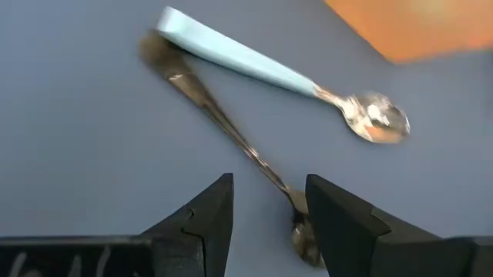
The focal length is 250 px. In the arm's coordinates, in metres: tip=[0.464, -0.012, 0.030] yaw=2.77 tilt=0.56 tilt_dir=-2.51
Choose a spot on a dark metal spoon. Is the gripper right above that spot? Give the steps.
Dark metal spoon: at (224, 127)
Where the gripper would land: (251, 181)
Error right in the image ~ -0.016 m
Error up in the image ~ 0.029 m
Image right, in the arm's axes = (cos(yaw), sin(yaw)) = (cos(2.77), sin(2.77)) = (-0.932, 0.363)
Image up, in the arm's axes = (-sin(yaw), cos(yaw)) = (-0.363, -0.932)
Move = error right * image right + error up * image up = -0.016 * (-0.932, 0.363) + 0.029 * (-0.363, -0.932) = (0.004, -0.033) m
New position = tip + move = (0.464, -0.012) + (0.004, -0.033) = (0.468, -0.045) m
Length of the move = sqrt(0.004**2 + (-0.033)**2) = 0.033 m
Lined up (within 0.02 m)? 0.033 >= 0.02, so no
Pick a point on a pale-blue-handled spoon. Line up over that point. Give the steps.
Pale-blue-handled spoon: at (239, 54)
Where the gripper would land: (251, 181)
Error right in the image ~ -0.009 m
Error up in the image ~ 0.067 m
Image right, in the arm's axes = (cos(yaw), sin(yaw)) = (cos(2.77), sin(2.77)) = (-0.932, 0.363)
Image up, in the arm's axes = (-sin(yaw), cos(yaw)) = (-0.363, -0.932)
Move = error right * image right + error up * image up = -0.009 * (-0.932, 0.363) + 0.067 * (-0.363, -0.932) = (-0.016, -0.066) m
New position = tip + move = (0.464, -0.012) + (-0.016, -0.066) = (0.448, -0.078) m
Length of the move = sqrt((-0.016)**2 + (-0.066)**2) = 0.068 m
Lined up before moving (within 0.02 m)? 0.068 >= 0.02, so no
